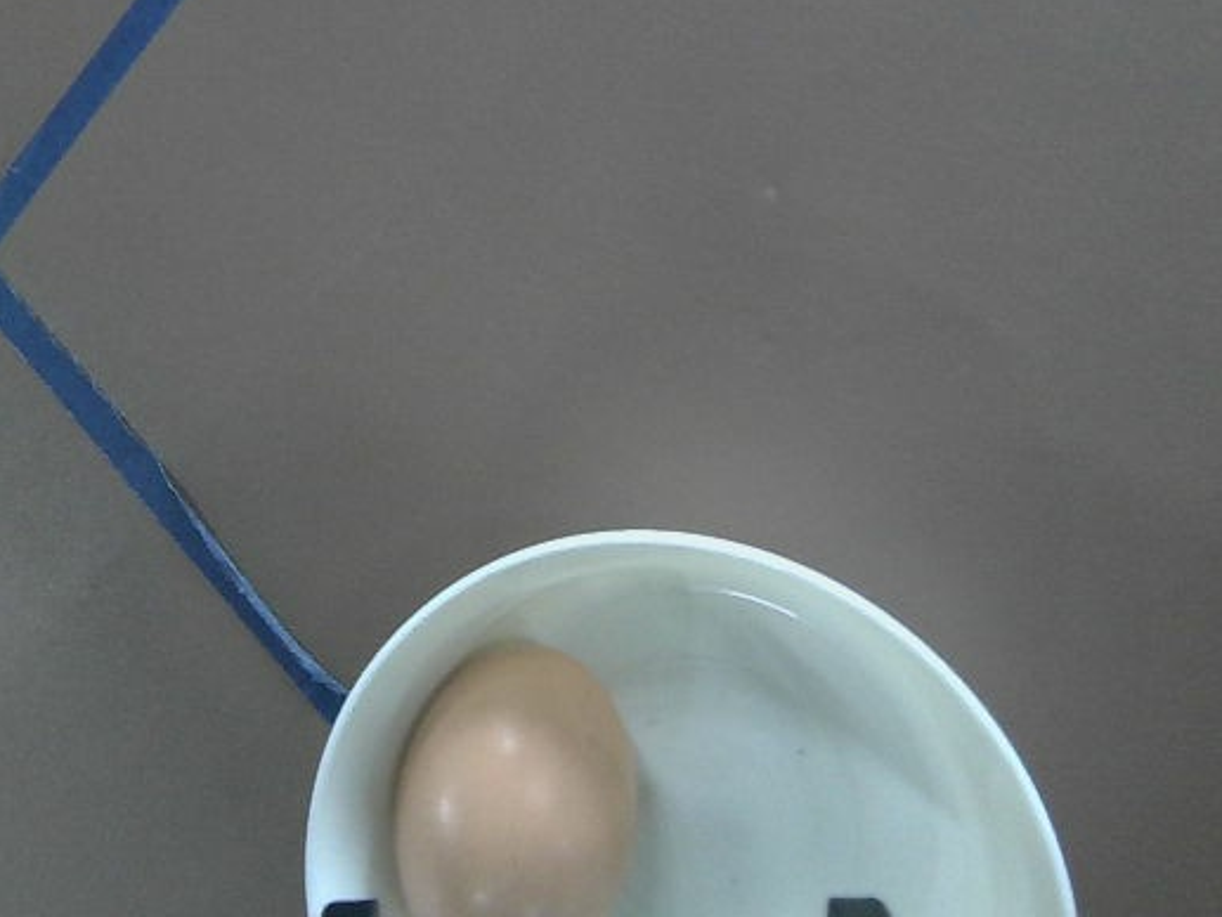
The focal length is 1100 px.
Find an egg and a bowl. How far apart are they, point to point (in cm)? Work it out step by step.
Egg: at (511, 788), depth ≈ 18.7 cm
Bowl: at (880, 658), depth ≈ 20.3 cm
Offset across the image ≈ 7.0 cm
Depth offset = 20.3 - 18.7 = 1.6 cm
Distance = √(offset across the image² + depth offset²) = √(7.0² + 1.6²) = 7.2 cm
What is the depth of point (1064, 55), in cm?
20.0
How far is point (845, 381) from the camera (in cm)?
21.1
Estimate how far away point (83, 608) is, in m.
0.26
